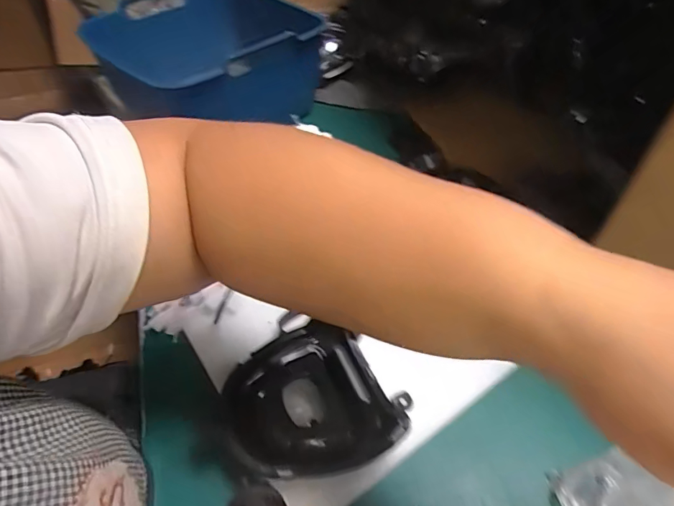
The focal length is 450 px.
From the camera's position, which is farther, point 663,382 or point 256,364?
point 256,364

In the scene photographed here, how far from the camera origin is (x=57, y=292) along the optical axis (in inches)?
8.33

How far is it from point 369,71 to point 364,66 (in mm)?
13

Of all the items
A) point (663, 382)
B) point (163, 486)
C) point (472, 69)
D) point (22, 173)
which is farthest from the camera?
point (472, 69)

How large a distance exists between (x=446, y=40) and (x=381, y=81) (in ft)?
0.387

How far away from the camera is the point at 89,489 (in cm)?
24.2

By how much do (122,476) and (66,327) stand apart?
108 millimetres

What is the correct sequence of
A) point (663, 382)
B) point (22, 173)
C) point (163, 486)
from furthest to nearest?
point (163, 486) > point (22, 173) > point (663, 382)

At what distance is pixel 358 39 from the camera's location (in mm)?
774

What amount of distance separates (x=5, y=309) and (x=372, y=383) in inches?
10.35

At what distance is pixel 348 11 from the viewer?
769 millimetres

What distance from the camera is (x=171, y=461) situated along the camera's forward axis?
0.383 m

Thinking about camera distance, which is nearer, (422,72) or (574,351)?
(574,351)

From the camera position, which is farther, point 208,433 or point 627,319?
point 208,433

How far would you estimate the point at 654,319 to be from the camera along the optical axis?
0.412 ft

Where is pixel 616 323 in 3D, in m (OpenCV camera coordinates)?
(0.082, 0.021, 0.130)

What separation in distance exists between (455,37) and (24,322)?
0.677 metres

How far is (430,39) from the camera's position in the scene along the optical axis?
69.5 cm

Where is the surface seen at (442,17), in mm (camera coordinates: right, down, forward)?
(158, -354, 671)

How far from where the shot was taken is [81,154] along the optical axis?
21.6 cm

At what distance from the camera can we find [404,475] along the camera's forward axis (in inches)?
14.44

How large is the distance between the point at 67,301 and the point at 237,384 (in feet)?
0.626

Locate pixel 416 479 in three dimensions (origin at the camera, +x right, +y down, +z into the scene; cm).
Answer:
(6.5, 18.5, 36.5)
